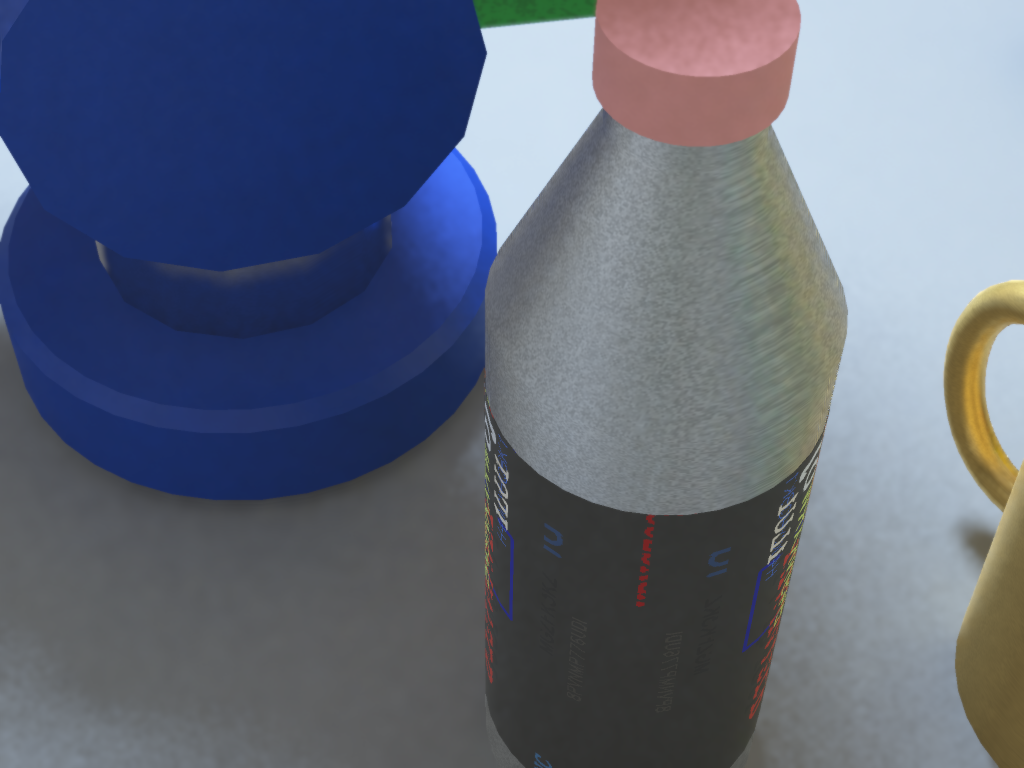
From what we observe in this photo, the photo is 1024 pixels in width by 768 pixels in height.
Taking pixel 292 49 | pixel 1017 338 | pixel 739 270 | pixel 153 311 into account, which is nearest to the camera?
pixel 739 270

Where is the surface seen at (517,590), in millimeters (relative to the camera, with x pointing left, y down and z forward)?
(-1, 40, 333)

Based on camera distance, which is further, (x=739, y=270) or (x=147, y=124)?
(x=147, y=124)

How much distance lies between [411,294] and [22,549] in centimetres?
11.7

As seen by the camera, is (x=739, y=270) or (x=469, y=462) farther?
(x=469, y=462)

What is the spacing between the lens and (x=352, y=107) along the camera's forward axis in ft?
1.210

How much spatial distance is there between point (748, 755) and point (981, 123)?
0.793ft

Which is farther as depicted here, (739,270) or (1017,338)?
(1017,338)

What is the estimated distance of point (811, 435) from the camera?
0.979ft

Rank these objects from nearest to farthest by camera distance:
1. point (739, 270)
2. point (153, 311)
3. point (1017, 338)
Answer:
point (739, 270) < point (153, 311) < point (1017, 338)

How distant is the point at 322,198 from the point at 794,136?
206 mm

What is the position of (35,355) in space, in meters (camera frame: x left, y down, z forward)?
(0.120, -0.007, 0.435)

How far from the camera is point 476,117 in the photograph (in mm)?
545

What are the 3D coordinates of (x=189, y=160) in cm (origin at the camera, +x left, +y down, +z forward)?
(6.8, -4.7, 36.7)

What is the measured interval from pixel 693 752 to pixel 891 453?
5.09 inches

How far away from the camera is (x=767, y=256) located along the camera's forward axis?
27.1cm

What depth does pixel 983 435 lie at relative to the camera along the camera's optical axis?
16.57 inches

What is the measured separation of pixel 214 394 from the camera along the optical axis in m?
0.423

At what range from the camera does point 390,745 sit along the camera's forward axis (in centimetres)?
40.0

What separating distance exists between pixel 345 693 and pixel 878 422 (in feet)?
0.530

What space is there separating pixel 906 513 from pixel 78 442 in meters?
0.214

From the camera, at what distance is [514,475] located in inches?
12.14

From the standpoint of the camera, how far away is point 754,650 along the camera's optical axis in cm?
34.4
